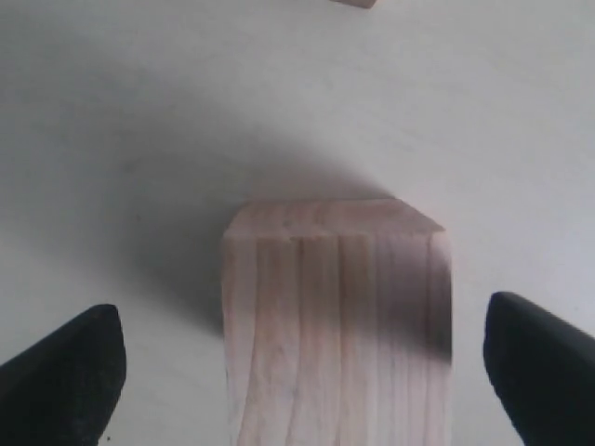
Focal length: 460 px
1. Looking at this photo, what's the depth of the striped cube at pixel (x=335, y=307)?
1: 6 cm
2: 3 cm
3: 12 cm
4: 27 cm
3
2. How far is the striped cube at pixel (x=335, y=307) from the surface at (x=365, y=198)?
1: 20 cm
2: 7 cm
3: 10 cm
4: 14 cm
2
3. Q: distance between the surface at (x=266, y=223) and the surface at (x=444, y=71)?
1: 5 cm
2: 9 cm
2
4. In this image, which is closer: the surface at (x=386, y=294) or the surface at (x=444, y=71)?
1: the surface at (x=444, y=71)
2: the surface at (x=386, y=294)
2
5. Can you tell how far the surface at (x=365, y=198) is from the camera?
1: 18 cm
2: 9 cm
1
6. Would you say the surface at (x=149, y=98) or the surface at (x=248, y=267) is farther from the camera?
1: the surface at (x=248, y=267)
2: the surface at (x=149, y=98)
2
